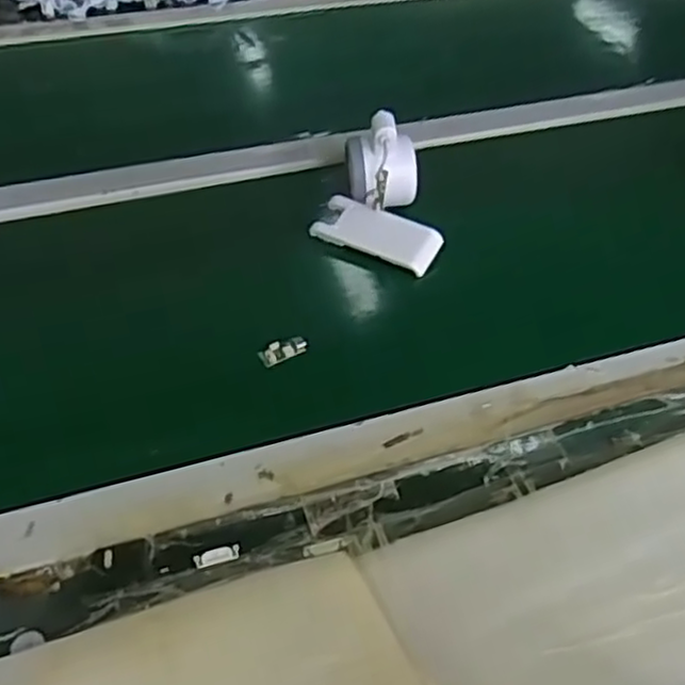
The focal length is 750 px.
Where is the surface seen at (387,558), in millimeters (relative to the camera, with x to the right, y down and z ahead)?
(24, 116, 396)

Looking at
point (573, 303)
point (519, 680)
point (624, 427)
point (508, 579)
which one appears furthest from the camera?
point (573, 303)

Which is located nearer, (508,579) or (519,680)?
(519,680)

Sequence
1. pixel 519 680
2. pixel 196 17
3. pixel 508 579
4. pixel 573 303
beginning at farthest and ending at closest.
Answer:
pixel 196 17 > pixel 573 303 > pixel 508 579 > pixel 519 680

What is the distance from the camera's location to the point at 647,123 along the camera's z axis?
2.056 ft

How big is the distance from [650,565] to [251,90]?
0.797 metres

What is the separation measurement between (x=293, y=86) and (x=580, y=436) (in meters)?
0.706

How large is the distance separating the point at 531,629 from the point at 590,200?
0.440m

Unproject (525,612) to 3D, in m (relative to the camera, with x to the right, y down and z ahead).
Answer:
(0.096, 0.141, 0.379)

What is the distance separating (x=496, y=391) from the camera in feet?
1.586

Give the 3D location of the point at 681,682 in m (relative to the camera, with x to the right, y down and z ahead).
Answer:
(0.168, 0.169, 0.353)

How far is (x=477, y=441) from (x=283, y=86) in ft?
2.253

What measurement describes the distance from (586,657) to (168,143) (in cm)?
83.9

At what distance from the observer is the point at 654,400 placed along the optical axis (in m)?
0.470

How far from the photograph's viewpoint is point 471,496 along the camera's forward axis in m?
0.427

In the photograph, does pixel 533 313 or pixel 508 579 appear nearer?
pixel 508 579

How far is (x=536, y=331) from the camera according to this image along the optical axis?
750mm

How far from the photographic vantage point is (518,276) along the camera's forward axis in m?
0.753

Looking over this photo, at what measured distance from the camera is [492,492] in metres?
0.428

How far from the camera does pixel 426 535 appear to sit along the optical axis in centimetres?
40.8

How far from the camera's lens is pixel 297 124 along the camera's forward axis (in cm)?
102.0

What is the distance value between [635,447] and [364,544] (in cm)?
17.9

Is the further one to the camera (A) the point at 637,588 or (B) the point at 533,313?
(B) the point at 533,313
